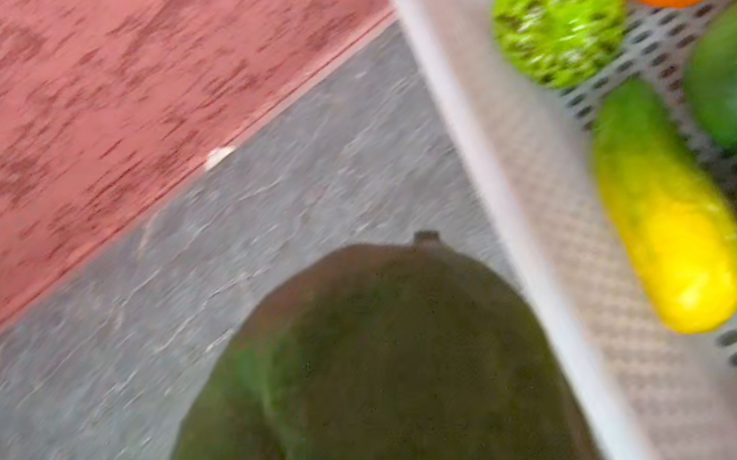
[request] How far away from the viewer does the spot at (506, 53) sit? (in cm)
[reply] 34 centimeters
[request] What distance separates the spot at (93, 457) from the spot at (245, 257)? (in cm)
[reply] 23 centimeters
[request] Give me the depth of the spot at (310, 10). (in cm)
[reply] 49 centimeters
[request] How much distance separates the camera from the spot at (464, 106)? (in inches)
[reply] 11 inches
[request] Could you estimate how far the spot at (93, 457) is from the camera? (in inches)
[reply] 22 inches
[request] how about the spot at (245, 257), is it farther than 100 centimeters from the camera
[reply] No
